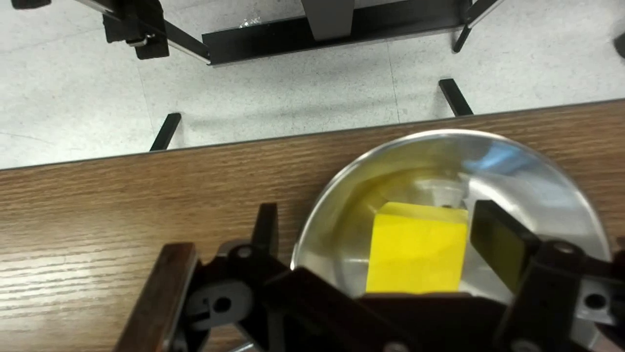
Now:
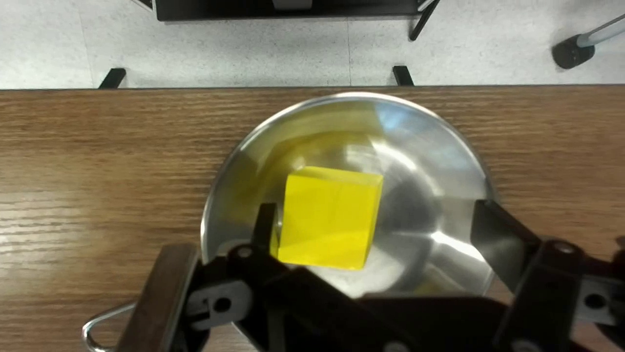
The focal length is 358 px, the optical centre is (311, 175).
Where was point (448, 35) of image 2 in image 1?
[494, 42]
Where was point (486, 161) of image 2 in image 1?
[581, 185]
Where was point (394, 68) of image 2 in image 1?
[440, 82]
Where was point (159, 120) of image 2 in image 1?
[241, 172]
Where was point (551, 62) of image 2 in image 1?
[614, 55]
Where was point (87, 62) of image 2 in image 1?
[146, 111]
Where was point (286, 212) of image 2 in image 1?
[374, 256]
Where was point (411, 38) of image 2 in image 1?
[455, 50]
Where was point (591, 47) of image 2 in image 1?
out of view
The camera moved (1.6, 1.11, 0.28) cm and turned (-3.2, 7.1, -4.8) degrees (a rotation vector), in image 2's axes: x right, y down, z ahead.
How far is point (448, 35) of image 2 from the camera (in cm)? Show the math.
In image 1: (494, 42)
Lens distortion: small
Corrected for the turn = (494, 42) rotated by (3.2, -7.1, 4.8) degrees = (455, 40)
Disparity in x = 455 − 448 = 7 px, too small to triangulate
Depth ≈ 85.6 cm
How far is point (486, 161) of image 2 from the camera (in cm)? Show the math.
In image 1: (581, 185)
Lens distortion: small
Corrected for the turn = (581, 185) rotated by (3.2, -7.1, 4.8) degrees = (516, 184)
Disparity in x = 516 − 486 = 30 px
Pixels from centre = 516 − 311 = 205 px
Depth = (focal length × move right − pixels from centre × move ahead) ÷ disparity = (358 × 1.6 − 205 × 0.28) ÷ 30 = (572.8 − 57.4) ÷ 30 = 515.4 ÷ 30 = 17.2 cm
